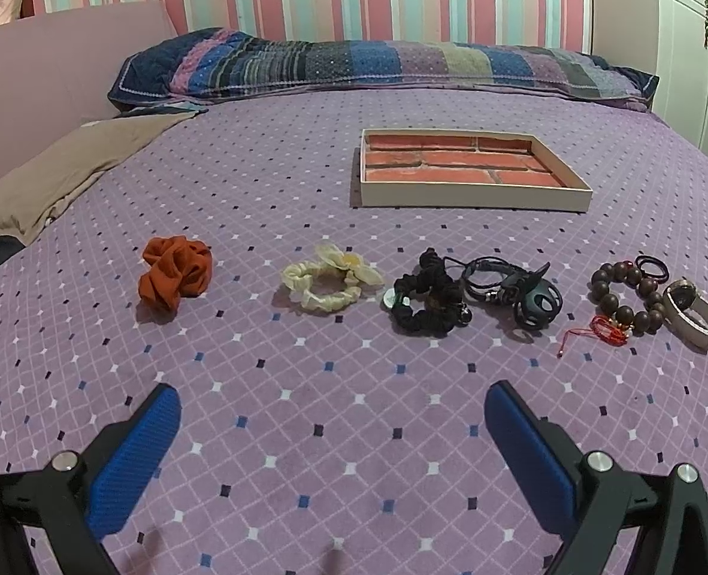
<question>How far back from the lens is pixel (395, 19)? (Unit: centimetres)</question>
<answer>Estimated at 146.1 cm.</answer>
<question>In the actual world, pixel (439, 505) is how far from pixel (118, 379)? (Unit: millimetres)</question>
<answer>About 265 mm.</answer>
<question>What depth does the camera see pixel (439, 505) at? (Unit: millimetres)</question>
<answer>The depth is 197 mm.</answer>
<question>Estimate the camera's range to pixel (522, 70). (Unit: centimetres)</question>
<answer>Depth: 106.6 cm.</answer>
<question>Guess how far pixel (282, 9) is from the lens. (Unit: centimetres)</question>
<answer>Estimated at 143.4 cm.</answer>
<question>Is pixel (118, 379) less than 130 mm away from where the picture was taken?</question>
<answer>No.</answer>
